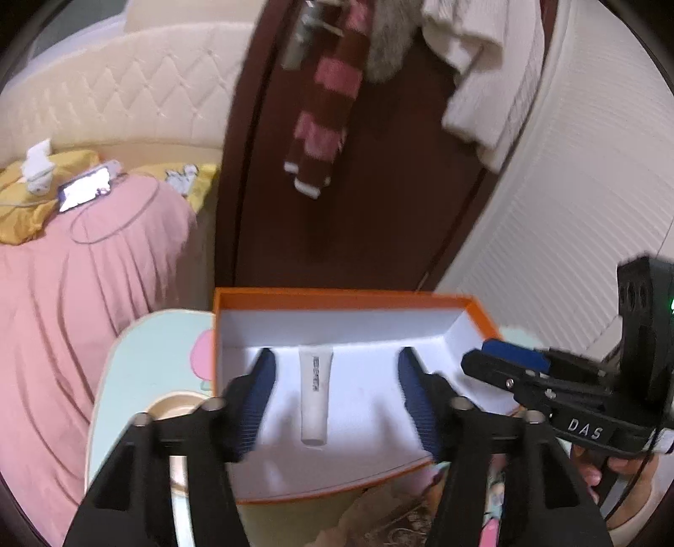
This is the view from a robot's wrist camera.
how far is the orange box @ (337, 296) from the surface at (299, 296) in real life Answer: 0.027m
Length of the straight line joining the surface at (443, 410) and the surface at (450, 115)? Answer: 0.678m
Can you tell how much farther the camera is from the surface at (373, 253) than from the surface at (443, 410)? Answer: 0.752m
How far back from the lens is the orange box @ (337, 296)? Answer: 0.184m
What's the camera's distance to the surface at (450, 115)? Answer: 0.500m
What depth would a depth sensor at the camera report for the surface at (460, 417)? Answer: 0.067m
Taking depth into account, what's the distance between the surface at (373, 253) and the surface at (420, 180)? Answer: 0.276m
